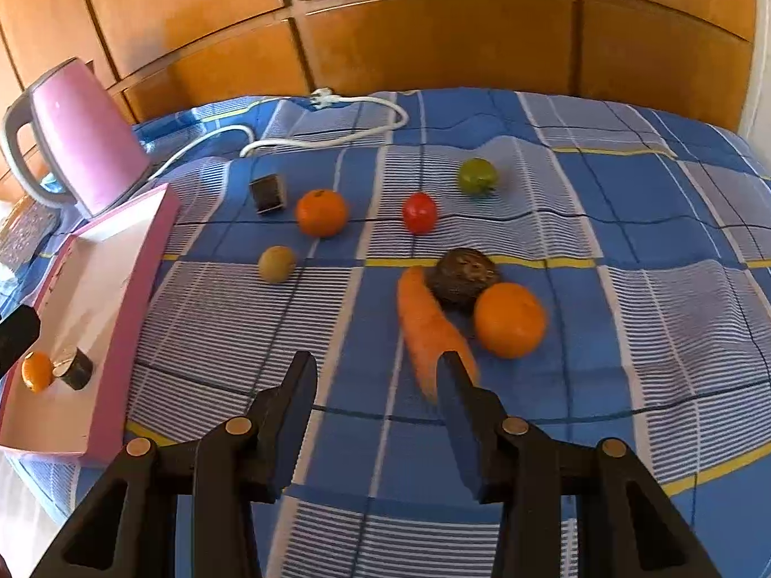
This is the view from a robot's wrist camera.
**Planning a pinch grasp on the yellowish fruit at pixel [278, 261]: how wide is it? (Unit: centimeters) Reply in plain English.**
From the image, the width of the yellowish fruit at pixel [278, 261] is estimated at 2.6 cm.

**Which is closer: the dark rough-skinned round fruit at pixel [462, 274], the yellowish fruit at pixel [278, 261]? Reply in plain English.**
For the dark rough-skinned round fruit at pixel [462, 274] versus the yellowish fruit at pixel [278, 261], closer to the camera is the dark rough-skinned round fruit.

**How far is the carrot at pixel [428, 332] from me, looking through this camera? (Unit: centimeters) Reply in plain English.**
The depth of the carrot at pixel [428, 332] is 16.7 cm.

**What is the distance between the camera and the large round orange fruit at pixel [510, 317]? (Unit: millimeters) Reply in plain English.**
The large round orange fruit at pixel [510, 317] appears at a camera distance of 159 mm.

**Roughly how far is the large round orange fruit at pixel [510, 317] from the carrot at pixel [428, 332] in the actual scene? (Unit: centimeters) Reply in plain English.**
The carrot at pixel [428, 332] lies at a distance from the large round orange fruit at pixel [510, 317] of about 4.1 cm.

